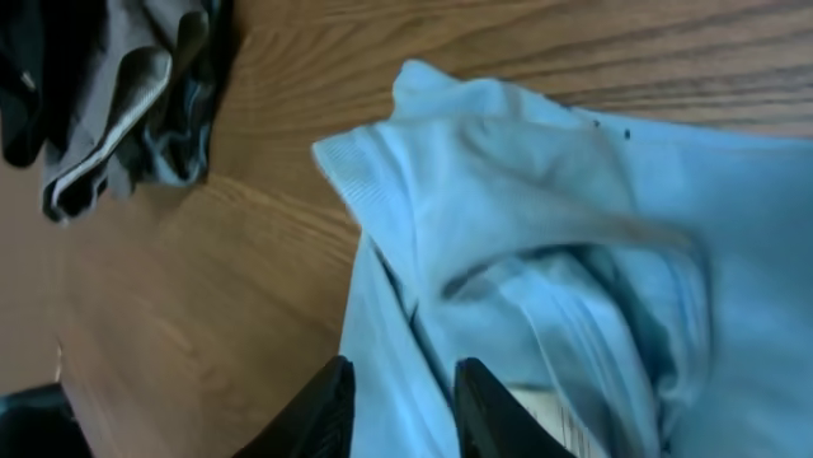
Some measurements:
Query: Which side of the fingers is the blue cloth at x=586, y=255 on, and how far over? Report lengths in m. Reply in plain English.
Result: Measured left/right from the fingertips, the blue cloth at x=586, y=255 sits 0.065 metres to the right.
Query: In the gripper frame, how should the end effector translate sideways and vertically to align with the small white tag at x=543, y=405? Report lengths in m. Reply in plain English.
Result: Aligning the claw with the small white tag at x=543, y=405 in the tool frame takes 0.046 metres to the right and 0.038 metres down.
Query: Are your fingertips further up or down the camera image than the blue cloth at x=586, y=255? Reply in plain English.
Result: The fingertips are further down in the camera image.
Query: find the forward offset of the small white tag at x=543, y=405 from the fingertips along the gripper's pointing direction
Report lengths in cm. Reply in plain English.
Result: The axial distance from the jaws to the small white tag at x=543, y=405 is 2.7 centimetres.
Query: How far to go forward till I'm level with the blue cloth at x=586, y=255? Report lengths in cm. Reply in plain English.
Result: Projected onto the approach axis, the distance from the fingertips to the blue cloth at x=586, y=255 comes to 5.7 centimetres.
